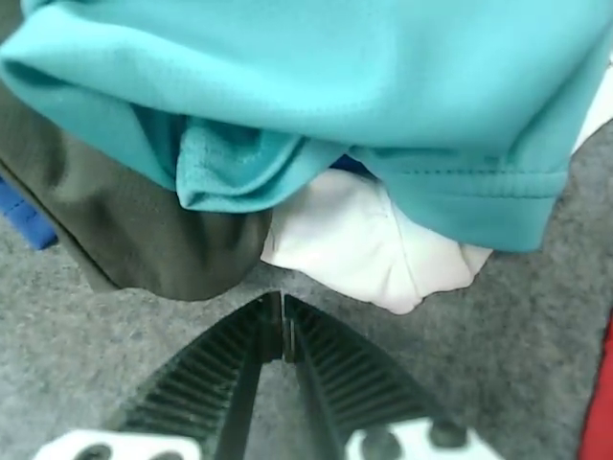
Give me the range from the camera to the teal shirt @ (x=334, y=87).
approximately 8.1 centimeters
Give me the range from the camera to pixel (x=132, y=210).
approximately 11.2 centimeters
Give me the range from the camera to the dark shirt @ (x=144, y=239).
approximately 11.6 centimeters
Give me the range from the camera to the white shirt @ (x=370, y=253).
approximately 14.7 centimeters
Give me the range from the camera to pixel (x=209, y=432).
approximately 7.9 centimeters
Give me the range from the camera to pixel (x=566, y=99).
approximately 12.4 centimeters
